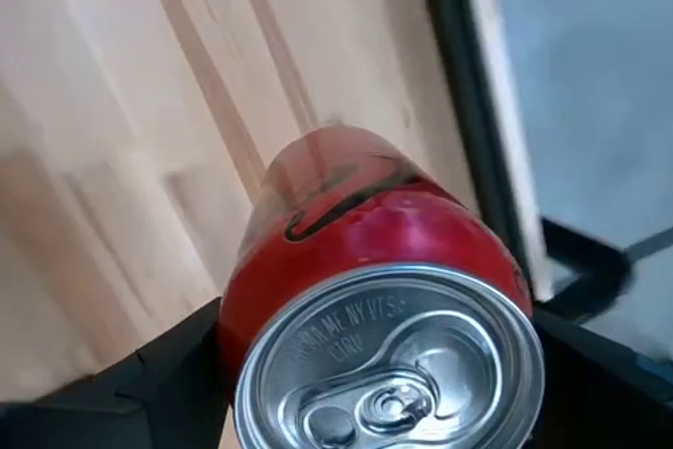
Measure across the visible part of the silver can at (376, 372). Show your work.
True span ≈ 5.3 cm
Edge pixels: (242, 372), (542, 372)
Apparent span = 542 - 242 = 300 px
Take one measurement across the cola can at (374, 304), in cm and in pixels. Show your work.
True span ≈ 5.6 cm
Edge pixels: (222, 304), (529, 304)
Apparent span = 529 - 222 = 307 px
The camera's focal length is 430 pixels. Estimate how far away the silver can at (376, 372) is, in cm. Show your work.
Distance = focal length · true span / apparent span = 430 · 5.3 / 300 = 7.6 cm
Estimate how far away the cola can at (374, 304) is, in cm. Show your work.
Distance = focal length · true span / apparent span = 430 · 5.6 / 307 = 7.8 cm
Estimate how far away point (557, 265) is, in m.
0.334
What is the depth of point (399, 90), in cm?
26.7
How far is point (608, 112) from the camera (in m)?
1.297
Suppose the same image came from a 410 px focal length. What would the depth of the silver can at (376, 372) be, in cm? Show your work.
Distance = focal length · true span / apparent span = 410 · 5.3 / 300 = 7.2 cm
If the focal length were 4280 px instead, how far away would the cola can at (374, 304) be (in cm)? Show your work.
Distance = focal length · true span / apparent span = 4280 · 5.6 / 307 = 78.1 cm
